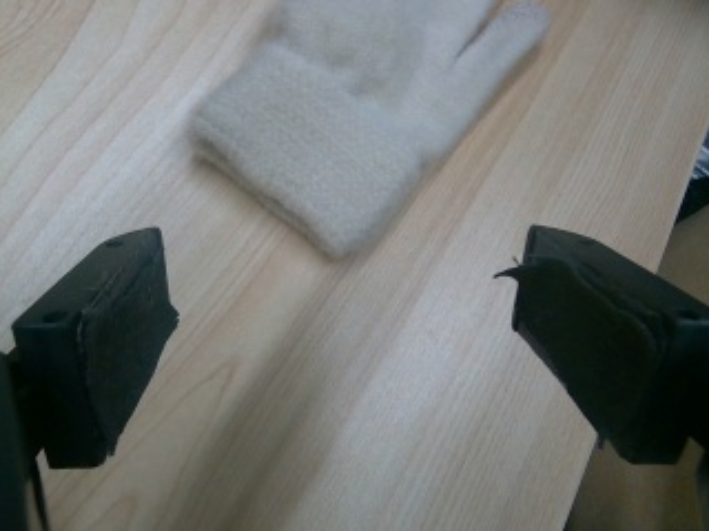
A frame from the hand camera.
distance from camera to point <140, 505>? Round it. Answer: Approx. 14cm
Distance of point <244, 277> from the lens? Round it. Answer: Approx. 17cm
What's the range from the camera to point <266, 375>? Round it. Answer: Approx. 16cm
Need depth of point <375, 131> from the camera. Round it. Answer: Approx. 18cm
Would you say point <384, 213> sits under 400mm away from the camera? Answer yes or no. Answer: Yes
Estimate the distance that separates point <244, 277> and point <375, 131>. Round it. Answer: Approx. 7cm
